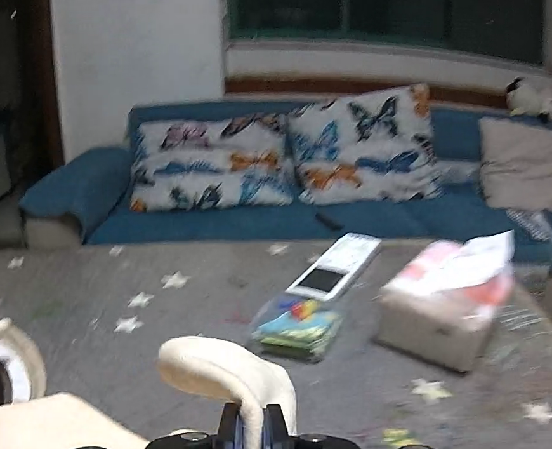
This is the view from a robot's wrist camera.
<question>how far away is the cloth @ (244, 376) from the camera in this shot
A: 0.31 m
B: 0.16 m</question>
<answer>B</answer>
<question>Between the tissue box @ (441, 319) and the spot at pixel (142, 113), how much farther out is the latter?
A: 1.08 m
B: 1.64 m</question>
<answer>B</answer>
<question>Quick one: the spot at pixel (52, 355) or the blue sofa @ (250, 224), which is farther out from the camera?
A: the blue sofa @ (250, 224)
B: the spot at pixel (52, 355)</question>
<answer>A</answer>
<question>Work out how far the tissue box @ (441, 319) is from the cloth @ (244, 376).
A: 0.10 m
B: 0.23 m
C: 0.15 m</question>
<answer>B</answer>
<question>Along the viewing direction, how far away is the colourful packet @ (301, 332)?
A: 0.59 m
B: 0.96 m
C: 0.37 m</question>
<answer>C</answer>
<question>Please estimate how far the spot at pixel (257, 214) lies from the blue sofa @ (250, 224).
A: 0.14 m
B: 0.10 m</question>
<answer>B</answer>
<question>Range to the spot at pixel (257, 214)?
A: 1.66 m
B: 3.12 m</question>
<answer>A</answer>
